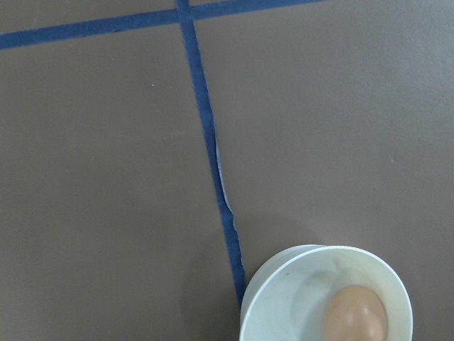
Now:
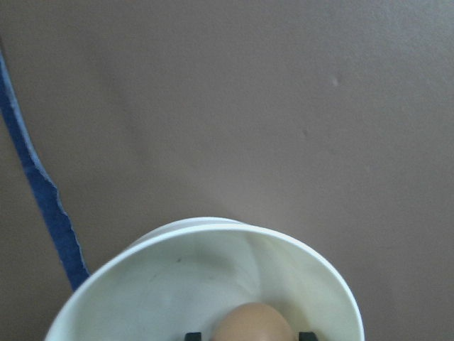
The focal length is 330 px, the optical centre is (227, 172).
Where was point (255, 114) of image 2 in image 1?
[346, 177]
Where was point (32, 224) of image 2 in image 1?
[218, 235]
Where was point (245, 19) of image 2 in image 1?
[343, 123]
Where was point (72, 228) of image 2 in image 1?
[238, 239]
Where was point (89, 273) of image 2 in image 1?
[244, 268]
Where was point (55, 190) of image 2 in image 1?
[232, 216]
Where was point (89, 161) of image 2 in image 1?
[252, 200]
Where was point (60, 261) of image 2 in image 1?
[229, 259]
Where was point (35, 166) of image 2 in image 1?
[224, 201]
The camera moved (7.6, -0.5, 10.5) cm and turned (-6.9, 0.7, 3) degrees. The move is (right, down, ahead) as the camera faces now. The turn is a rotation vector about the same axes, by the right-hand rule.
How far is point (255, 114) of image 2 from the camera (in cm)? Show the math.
Match in image 1: (346, 177)
Lens distortion: small
With the camera's turn undone = (346, 177) rotated by (6.9, -0.7, -3) degrees = (341, 131)
Shift in x = 341 - 255 = 86 px
Pixels from centre = 341 - 227 = 114 px
Depth = (focal length × move right - pixels from centre × move ahead) / shift = (330 × 7.6 - 114 × 10.5) / 86 = (2508 - 1197) / 86 = 1311 / 86 = 15.2 cm
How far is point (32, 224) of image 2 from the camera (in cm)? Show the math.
Match in image 1: (218, 235)
Lens distortion: small
With the camera's turn undone = (218, 235) rotated by (6.9, -0.7, -3) degrees = (216, 195)
Shift in x = 216 - 32 = 184 px
Pixels from centre = 216 - 227 = -11 px
Depth = (focal length × move right - pixels from centre × move ahead) / shift = (330 × 7.6 - (-11) × 10.5) / 184 = (2508 - (-115.5)) / 184 = 2623.5 / 184 = 14.3 cm
